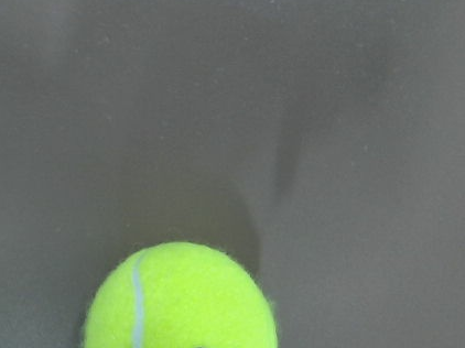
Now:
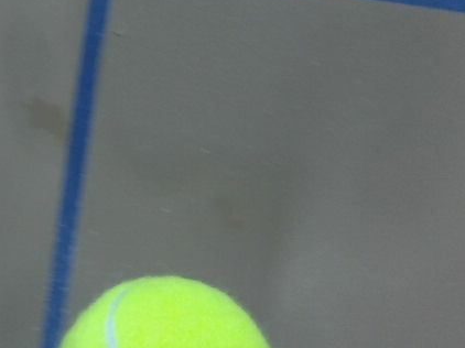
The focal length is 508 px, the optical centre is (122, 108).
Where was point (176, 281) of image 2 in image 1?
moved
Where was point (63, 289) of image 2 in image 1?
out of view
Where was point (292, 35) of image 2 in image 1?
out of view
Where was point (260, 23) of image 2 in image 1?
out of view
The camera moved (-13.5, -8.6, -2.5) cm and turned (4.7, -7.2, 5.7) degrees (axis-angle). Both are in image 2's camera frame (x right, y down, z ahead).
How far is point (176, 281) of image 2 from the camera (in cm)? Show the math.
Same point in image 1: it moved, so can't triangulate
Estimated depth ≈ 14.7 cm
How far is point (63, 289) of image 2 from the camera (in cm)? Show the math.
Same point in image 1: out of view, so can't triangulate
Estimated depth ≈ 25.5 cm
